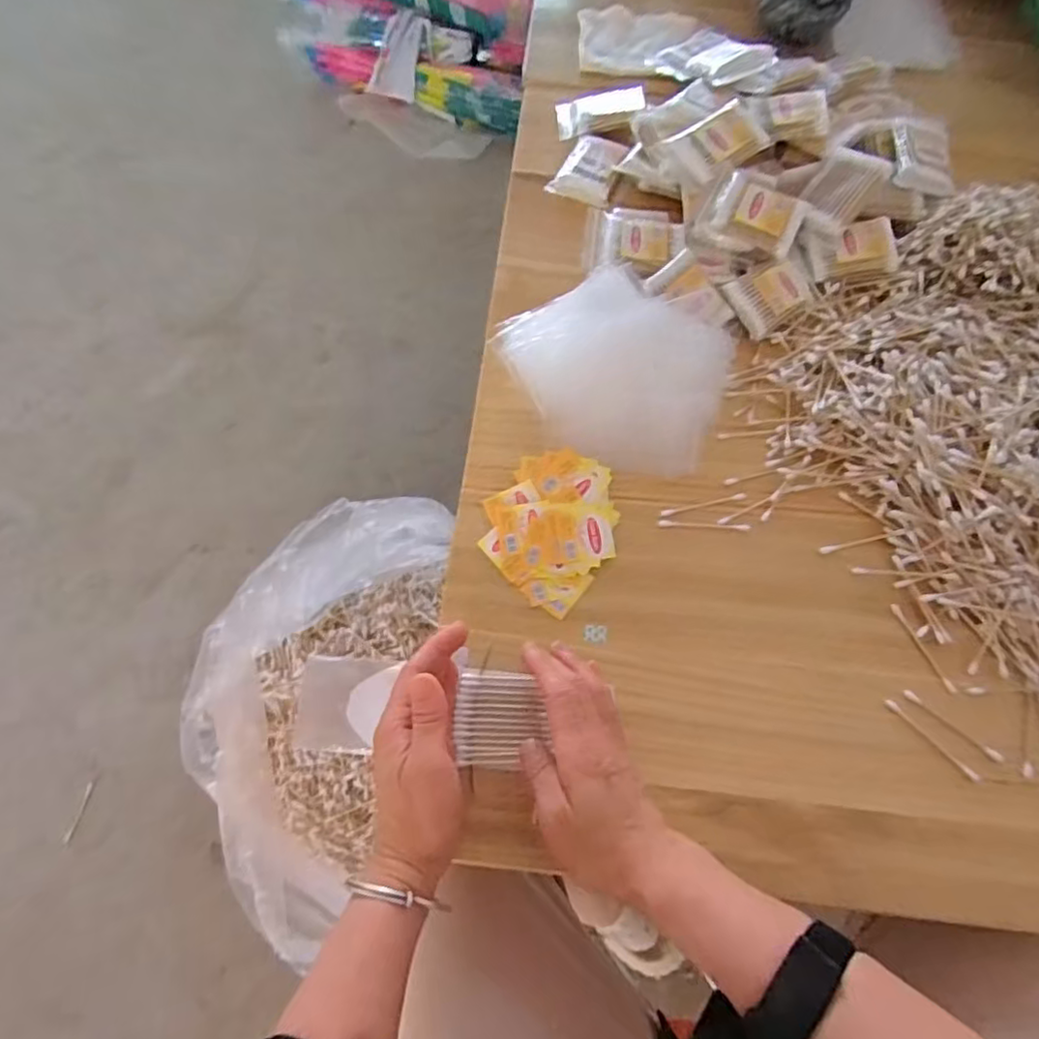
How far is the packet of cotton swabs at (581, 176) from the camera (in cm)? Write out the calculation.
Edge pixels: (600, 136), (574, 200)
Real size: about 6.9 cm
Apparent size = sqrt((600 - 574)^2 + (200 - 136)^2) = 69 px
Focal length: about 630 px
Distance = focal length * real size / apparent size = 630 * 6.9 / 69 = 63.0 cm
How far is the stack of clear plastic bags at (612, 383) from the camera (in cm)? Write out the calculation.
Edge pixels: (498, 327), (701, 449)
Real size: about 20.1 cm
Apparent size = sqrt((701 - 498)^2 + (449 - 327)^2) = 237 px
Distance = focal length * real size / apparent size = 630 * 20.1 / 237 = 53.4 cm
